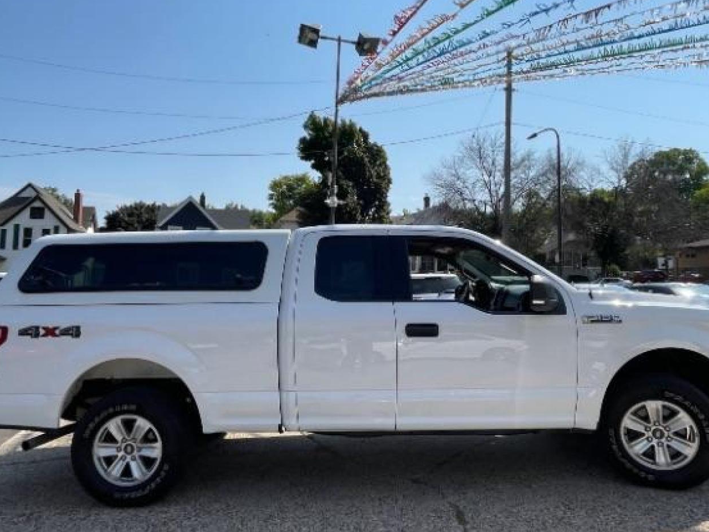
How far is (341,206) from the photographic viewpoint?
140 feet

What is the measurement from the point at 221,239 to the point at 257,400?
1271mm

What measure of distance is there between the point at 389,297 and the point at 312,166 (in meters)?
40.6

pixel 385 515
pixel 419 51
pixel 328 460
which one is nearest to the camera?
pixel 385 515

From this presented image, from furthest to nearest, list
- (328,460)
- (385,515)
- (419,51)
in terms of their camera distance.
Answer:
(419,51), (328,460), (385,515)

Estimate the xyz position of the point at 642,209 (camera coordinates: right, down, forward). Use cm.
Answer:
(2068, -408, 4647)

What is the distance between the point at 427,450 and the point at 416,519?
1.68 meters

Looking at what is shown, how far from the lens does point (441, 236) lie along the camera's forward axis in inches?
205

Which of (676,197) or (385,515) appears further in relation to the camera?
(676,197)

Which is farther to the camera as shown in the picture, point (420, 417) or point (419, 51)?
point (419, 51)

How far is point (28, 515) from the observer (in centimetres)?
469

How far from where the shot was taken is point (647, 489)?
488cm

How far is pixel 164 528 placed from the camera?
438 cm

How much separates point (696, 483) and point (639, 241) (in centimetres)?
4653

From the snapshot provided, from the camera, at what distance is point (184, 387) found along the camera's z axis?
514 centimetres

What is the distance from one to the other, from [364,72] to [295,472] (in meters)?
5.35

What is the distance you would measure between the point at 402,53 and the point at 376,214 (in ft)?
123

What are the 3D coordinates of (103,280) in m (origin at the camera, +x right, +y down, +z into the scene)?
(-1.90, 0.11, 4.97)

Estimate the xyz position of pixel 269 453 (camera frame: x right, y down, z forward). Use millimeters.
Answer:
(-797, 1757, 6189)

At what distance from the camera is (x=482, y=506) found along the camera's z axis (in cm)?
465

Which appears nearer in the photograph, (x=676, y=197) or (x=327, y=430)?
(x=327, y=430)

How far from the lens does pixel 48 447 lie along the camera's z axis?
6.62 meters

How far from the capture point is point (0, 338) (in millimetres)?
4774
